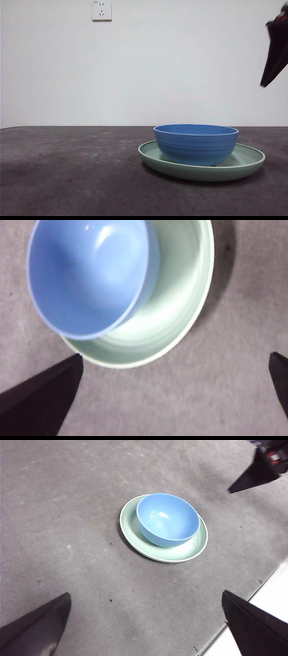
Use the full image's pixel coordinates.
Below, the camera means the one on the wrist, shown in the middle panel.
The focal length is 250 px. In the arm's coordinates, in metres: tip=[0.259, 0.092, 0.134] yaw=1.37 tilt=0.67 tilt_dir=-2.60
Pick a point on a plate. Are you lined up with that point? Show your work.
Plate: at (180, 278)
Where the gripper would land if lowered straight down: (236, 346)
Error right in the picture ~ -0.049 m
Error up in the picture ~ 0.062 m
Picture right, in the arm's axes = (cos(yaw), sin(yaw)) = (cos(1.37), sin(1.37)) = (0.199, 0.980)
Picture up, in the arm's axes = (-sin(yaw), cos(yaw)) = (-0.980, 0.199)
Move = error right * picture right + error up * picture up = -0.049 * (0.199, 0.980) + 0.062 * (-0.980, 0.199) = (-0.071, -0.036) m
New position = tip + move = (0.259, 0.092) + (-0.071, -0.036) = (0.188, 0.056) m
Distance to move = sqrt((-0.071)**2 + (-0.036)**2) = 0.080 m
Lined up (within 0.02 m)? 0.080 >= 0.02, so no
